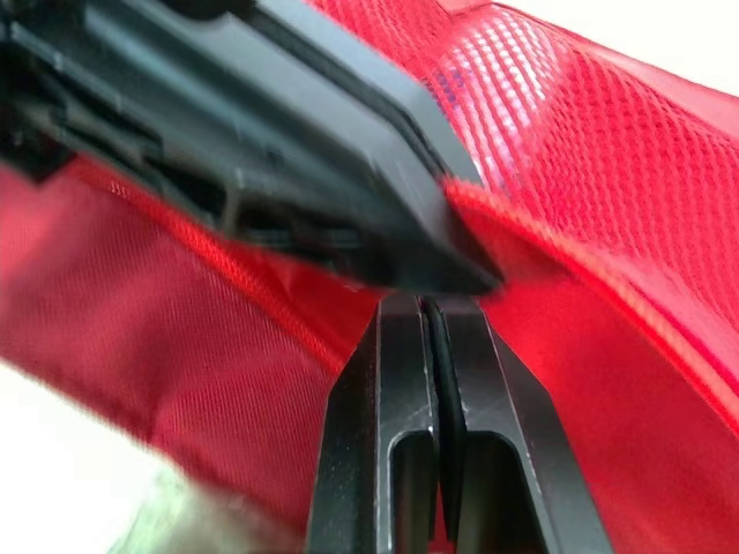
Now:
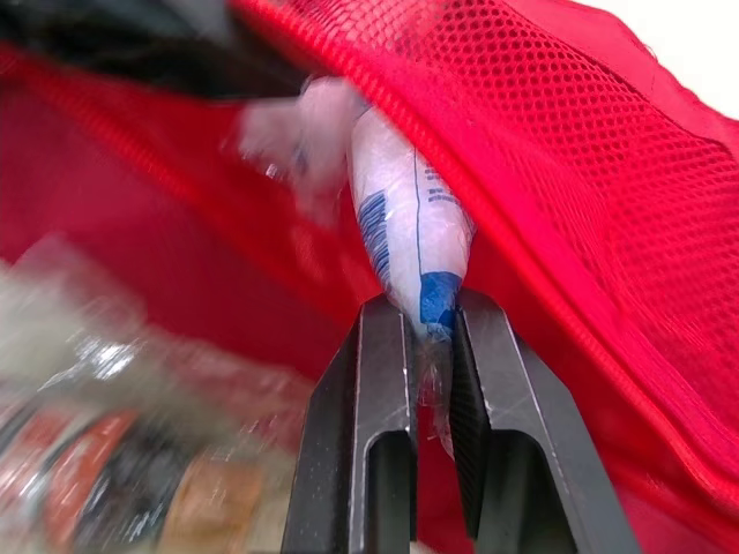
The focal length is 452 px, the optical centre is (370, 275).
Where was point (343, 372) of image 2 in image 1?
on the gripper
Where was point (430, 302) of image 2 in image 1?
moved
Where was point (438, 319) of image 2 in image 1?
moved
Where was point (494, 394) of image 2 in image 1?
on the gripper
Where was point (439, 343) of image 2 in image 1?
moved
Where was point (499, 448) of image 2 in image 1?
on the gripper
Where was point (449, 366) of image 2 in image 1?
on the gripper
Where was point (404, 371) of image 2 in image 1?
on the gripper
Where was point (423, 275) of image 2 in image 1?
moved
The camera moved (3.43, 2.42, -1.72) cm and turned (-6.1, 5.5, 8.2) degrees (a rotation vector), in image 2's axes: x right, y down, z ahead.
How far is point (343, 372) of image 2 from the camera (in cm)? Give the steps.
In image 1: it moves with the camera, so can't triangulate
Estimated depth ~ 6.8 cm
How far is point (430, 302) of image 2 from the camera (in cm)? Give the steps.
In image 1: it moved, so can't triangulate
Estimated depth ~ 7.7 cm
